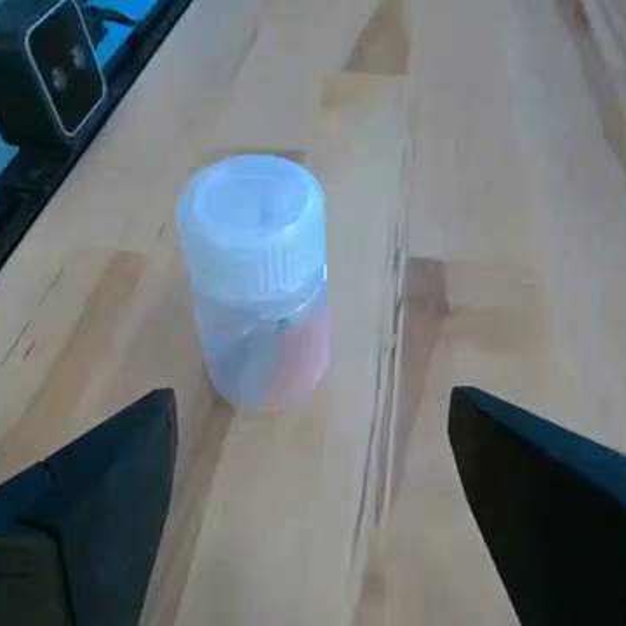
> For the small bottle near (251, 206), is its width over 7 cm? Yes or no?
No
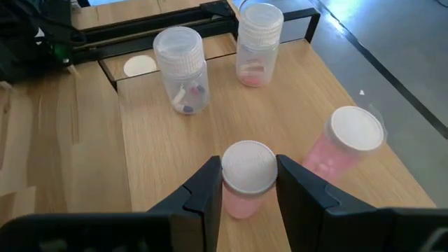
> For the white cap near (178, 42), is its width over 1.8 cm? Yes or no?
Yes
